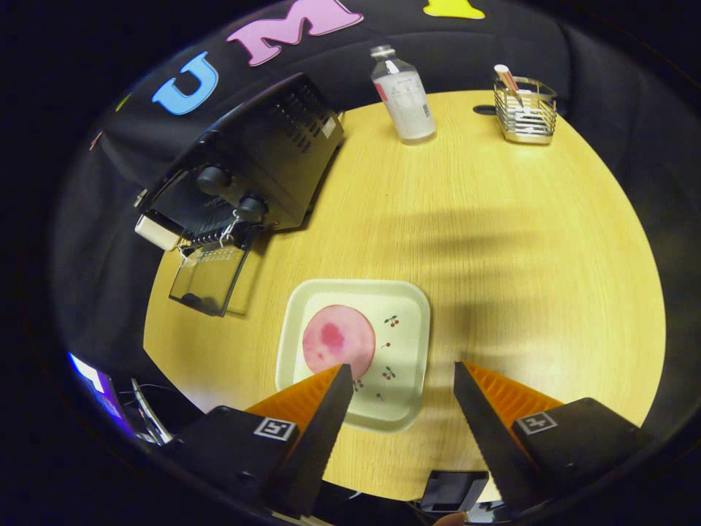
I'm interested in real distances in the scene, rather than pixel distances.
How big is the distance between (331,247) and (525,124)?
32.3 cm

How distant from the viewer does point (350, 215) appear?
29.6cm

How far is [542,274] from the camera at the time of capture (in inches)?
6.12

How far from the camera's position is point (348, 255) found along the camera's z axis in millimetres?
268

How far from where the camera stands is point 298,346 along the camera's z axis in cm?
24.4

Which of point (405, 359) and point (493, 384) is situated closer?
point (493, 384)

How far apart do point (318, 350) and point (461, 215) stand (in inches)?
8.43

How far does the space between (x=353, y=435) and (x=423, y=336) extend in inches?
5.41

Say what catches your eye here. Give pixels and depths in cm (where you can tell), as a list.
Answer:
- white label (404,95): 22.4 cm
- round pale-wood table (508,241): 18.4 cm
- wire-mesh holder (526,109)
- darker blotch (339,340): 22.0 cm
- black toaster oven (253,160): 21.6 cm

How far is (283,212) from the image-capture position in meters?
0.282

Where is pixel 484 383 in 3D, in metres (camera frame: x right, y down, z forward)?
(0.066, 0.072, 0.094)

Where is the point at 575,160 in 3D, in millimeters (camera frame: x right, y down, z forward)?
(277, -163, 174)

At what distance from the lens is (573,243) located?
0.485 feet

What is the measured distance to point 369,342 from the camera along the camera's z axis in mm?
205

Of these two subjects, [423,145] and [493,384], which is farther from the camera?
[423,145]

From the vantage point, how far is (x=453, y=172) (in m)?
0.251

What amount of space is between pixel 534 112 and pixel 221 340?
1.950 ft

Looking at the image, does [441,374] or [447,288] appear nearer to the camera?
[441,374]
